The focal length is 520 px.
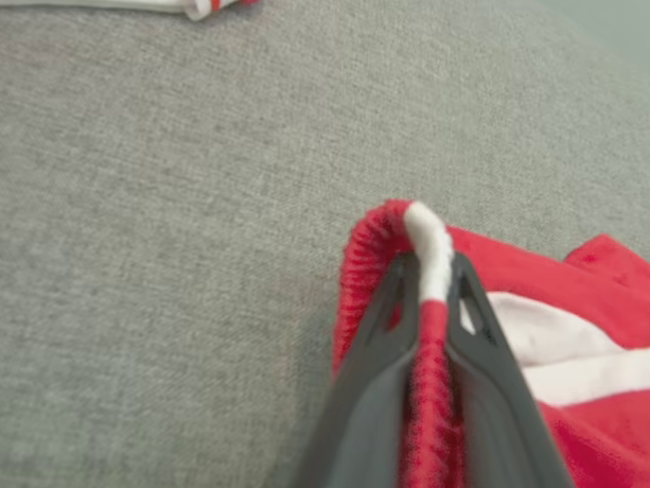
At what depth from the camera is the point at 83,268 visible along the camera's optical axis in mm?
114

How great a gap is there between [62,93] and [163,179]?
0.102 feet

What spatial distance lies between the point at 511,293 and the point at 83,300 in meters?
0.097

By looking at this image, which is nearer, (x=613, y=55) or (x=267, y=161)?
(x=267, y=161)

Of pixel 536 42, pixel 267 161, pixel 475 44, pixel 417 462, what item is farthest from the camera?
pixel 536 42

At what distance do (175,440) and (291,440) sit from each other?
23 millimetres

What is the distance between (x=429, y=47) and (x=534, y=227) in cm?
8.6

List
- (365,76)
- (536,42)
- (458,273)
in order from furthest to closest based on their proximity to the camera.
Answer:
(536,42)
(365,76)
(458,273)

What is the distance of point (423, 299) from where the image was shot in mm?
86

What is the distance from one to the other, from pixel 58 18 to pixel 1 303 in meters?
0.078

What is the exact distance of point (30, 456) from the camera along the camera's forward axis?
9.7cm

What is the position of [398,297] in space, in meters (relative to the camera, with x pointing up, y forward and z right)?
(-0.010, 0.091, 0.013)

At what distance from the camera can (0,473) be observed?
0.094 m

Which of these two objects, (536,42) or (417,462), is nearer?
(417,462)

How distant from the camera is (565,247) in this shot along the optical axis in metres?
0.172

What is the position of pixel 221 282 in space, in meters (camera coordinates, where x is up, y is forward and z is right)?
(-0.009, 0.123, -0.023)

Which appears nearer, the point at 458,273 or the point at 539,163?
the point at 458,273

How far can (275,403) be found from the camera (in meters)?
0.114

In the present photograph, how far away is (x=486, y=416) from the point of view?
0.068m

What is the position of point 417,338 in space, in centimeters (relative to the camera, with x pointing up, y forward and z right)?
(-1.5, 8.1, 1.5)

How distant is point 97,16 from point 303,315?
0.098 m

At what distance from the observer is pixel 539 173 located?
188 millimetres

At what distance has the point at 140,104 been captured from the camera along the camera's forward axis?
0.452 feet
